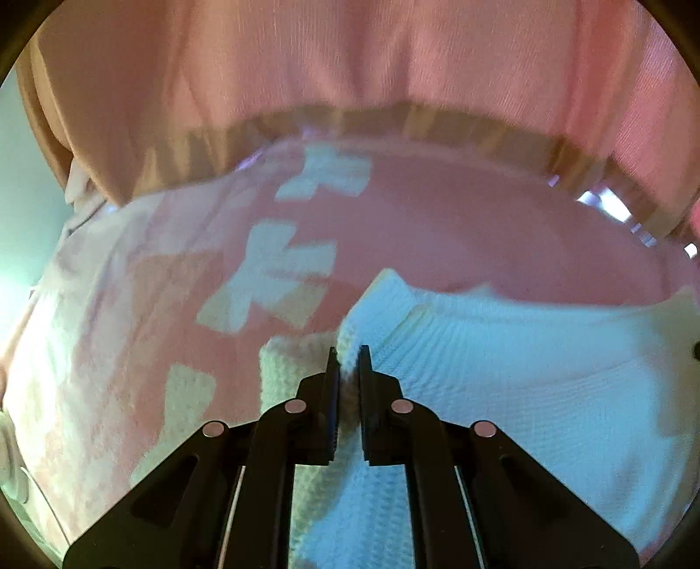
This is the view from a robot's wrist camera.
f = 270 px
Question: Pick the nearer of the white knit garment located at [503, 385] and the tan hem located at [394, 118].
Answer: the white knit garment

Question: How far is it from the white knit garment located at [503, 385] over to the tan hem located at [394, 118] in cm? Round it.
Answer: 29 centimetres

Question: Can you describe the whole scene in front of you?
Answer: My two black gripper fingers are at a bunched, pale, textured cloth. Behind it is a pinkish surface with pale patterned shapes, and pink fabric with a tan lower edge hangs across the top.

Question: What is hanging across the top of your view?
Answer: Pink fabric with a tan lower edge

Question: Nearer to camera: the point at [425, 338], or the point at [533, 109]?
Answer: the point at [425, 338]

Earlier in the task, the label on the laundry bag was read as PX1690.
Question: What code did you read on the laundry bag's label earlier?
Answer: The laundry bag's label read PX1690.

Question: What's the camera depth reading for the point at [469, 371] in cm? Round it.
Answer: 14 centimetres

